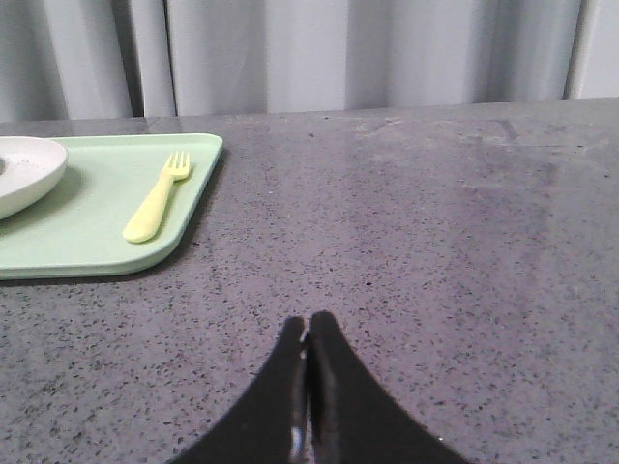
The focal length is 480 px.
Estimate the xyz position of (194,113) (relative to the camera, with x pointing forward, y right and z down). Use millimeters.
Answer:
(653, -152, -146)

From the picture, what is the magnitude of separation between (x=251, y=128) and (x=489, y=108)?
30.6 cm

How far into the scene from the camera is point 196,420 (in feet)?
0.642

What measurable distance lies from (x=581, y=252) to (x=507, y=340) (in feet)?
0.354

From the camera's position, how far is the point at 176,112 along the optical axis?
65.4 cm

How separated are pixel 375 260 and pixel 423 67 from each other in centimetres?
42.4

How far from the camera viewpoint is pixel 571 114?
1.895ft

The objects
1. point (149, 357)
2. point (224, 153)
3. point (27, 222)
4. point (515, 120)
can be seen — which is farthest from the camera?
point (515, 120)

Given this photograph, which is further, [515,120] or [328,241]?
[515,120]

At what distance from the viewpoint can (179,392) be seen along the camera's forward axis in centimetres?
20.9

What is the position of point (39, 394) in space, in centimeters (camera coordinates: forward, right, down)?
(21.1, -11.7, 7.7)

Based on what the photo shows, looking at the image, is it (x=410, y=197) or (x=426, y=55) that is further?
(x=426, y=55)

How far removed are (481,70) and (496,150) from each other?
0.216m

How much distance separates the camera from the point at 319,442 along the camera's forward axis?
8.7 centimetres

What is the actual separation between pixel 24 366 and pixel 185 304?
80 millimetres

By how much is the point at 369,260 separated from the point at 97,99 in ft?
1.646

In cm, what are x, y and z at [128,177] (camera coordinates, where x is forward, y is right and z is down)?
(44.2, -16.5, -4.0)

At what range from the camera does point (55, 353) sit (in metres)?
0.235

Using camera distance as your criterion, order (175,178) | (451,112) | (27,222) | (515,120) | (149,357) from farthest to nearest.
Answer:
(451,112) > (515,120) > (175,178) > (27,222) > (149,357)

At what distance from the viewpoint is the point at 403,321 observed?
24.6 centimetres

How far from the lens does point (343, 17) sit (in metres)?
0.598

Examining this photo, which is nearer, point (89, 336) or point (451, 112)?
point (89, 336)

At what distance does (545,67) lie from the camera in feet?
2.081
